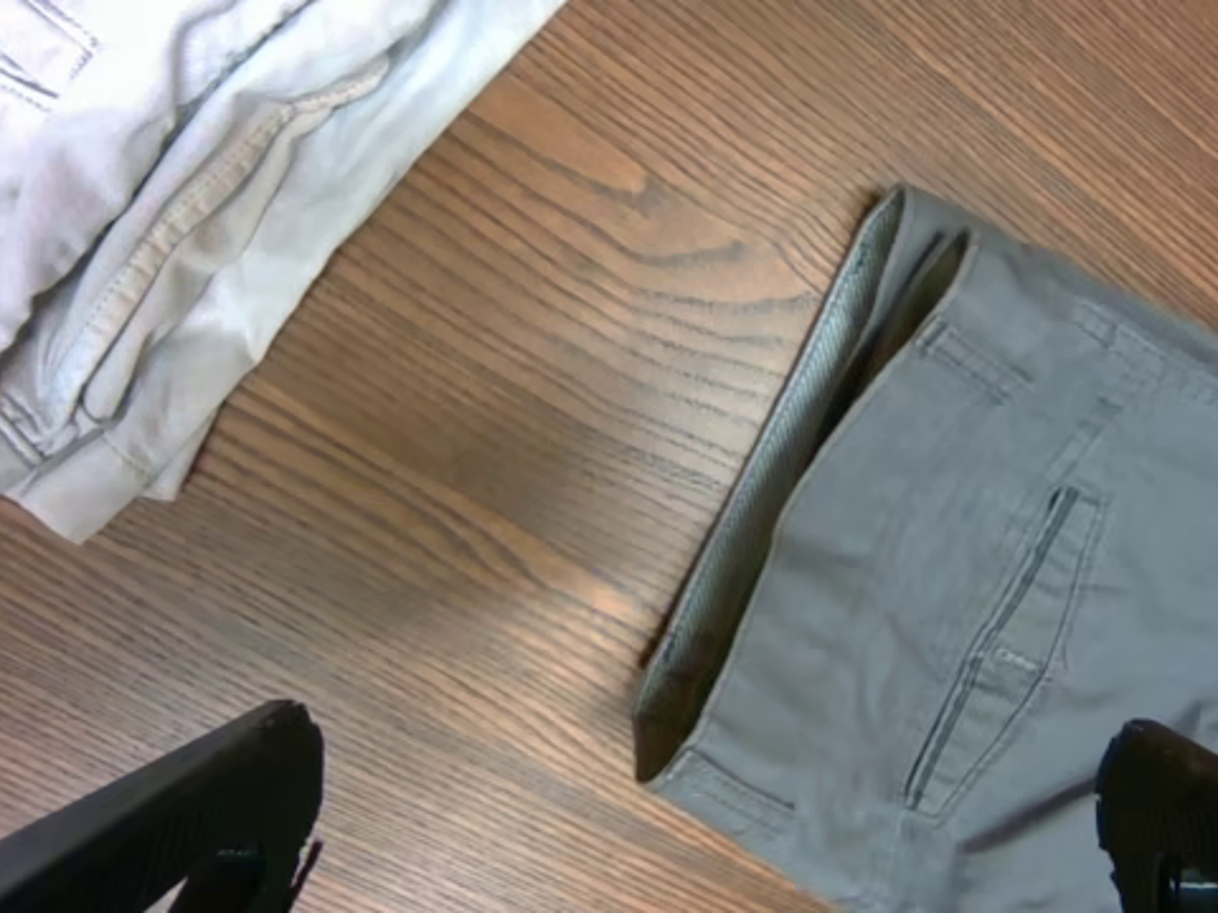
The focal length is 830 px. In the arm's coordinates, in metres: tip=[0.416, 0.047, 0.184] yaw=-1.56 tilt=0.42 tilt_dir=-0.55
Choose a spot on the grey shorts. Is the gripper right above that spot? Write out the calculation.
Grey shorts: at (1064, 533)
Spot straight below the gripper: (583, 501)
Offset right in the image ≈ 0.186 m
Offset up in the image ≈ -0.017 m
Image right, in the arm's axes = (cos(yaw), sin(yaw)) = (cos(-1.56), sin(-1.56)) = (0.011, -1.000)
Image up, in the arm's axes = (-sin(yaw), cos(yaw)) = (1.000, 0.011)
Move = offset right × image right + offset up × image up = 0.186 × (0.011, -1.000) + (-0.017) × (1.000, 0.011) = (-0.015, -0.186) m
Goal = tip + move = (0.416, 0.047) + (-0.015, -0.186) = (0.401, -0.139) m
Length of the move = √((-0.015)² + (-0.186)²) = 0.187 m
Lined up (within 0.02 m)? 0.187 ≥ 0.02, so no
